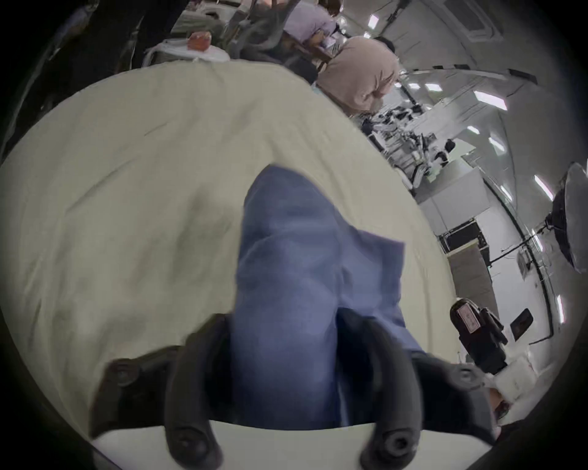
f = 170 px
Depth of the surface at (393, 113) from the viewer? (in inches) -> 103.9 inches
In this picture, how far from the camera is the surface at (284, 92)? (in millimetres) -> 325 millimetres
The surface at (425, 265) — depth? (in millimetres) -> 377 millimetres
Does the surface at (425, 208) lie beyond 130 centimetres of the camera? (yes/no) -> yes
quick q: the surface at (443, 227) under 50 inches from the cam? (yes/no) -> no
